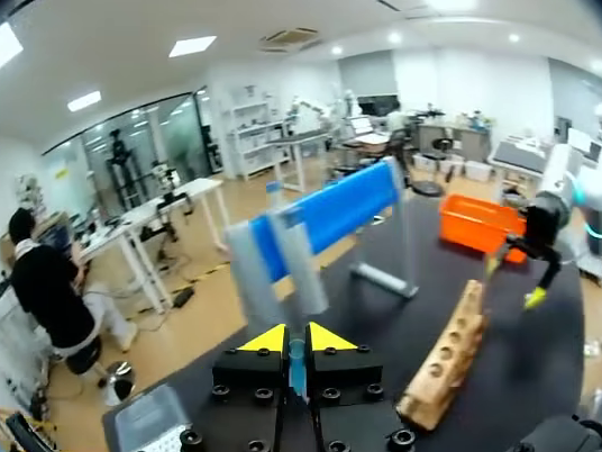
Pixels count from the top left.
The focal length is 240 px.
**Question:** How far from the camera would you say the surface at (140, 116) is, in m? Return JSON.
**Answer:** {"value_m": 4.04}

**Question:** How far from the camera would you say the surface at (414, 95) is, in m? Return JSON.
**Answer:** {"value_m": 4.36}

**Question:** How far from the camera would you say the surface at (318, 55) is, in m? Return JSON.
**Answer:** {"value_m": 4.55}

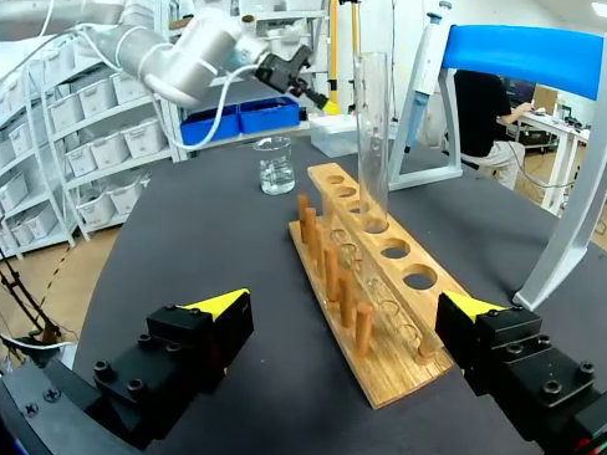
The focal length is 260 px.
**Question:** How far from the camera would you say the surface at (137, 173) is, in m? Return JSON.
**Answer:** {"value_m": 1.93}

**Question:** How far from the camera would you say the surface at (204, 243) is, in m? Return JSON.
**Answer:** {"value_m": 0.35}

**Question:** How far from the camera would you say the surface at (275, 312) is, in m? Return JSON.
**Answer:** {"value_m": 0.24}

